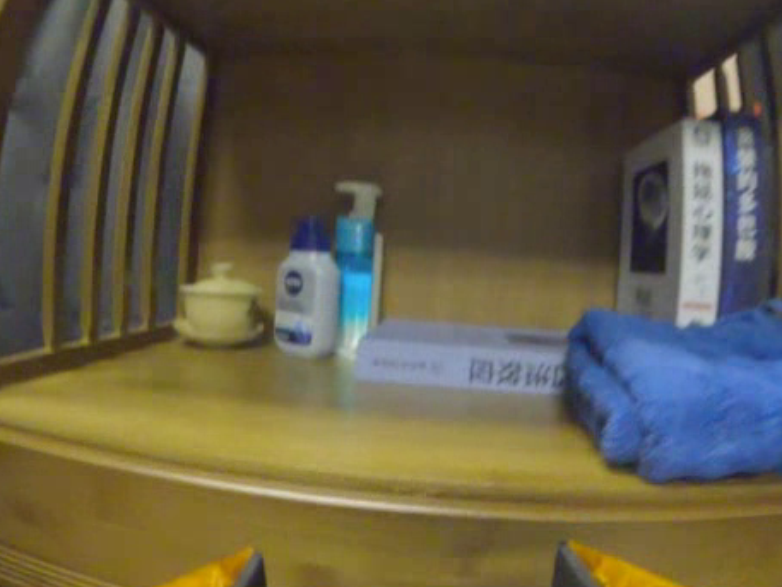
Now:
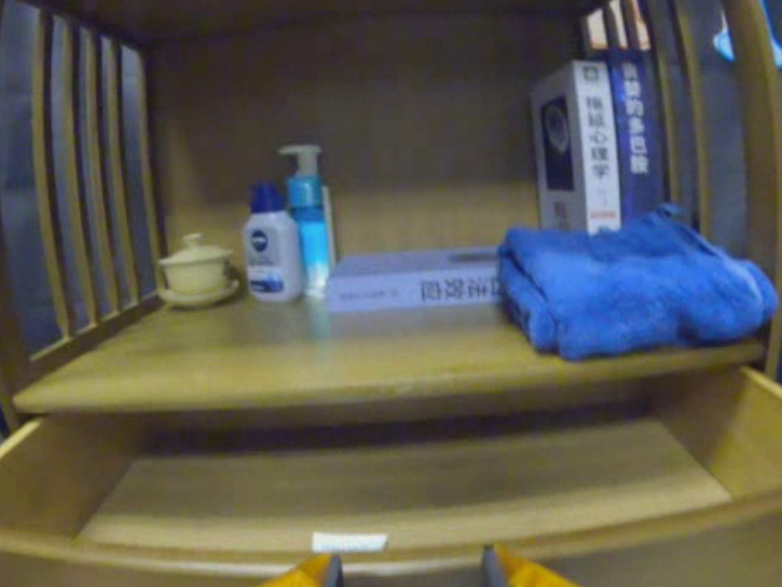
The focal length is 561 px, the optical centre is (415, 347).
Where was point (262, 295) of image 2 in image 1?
[286, 345]
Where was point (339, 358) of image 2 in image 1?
[360, 435]
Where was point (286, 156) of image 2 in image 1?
[342, 194]
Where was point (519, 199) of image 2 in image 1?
[595, 281]
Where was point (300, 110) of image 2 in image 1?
[367, 146]
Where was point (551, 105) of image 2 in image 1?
[649, 172]
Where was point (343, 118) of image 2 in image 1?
[412, 163]
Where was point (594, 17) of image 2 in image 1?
[703, 79]
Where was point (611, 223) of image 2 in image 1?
[706, 317]
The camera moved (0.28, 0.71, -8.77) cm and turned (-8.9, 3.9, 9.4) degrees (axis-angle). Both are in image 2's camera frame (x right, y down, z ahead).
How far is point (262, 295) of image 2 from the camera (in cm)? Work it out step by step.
In image 1: (286, 345)
Lens distortion: too large to triangulate
Depth by eye ~ 57.4 cm
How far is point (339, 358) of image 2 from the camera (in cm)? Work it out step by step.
In image 1: (360, 435)
Lens distortion: too large to triangulate
Depth by eye ~ 37.7 cm
